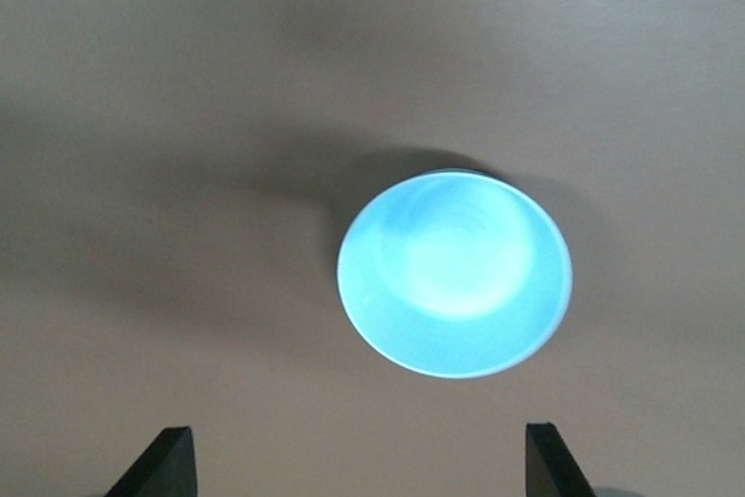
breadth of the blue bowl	121 mm
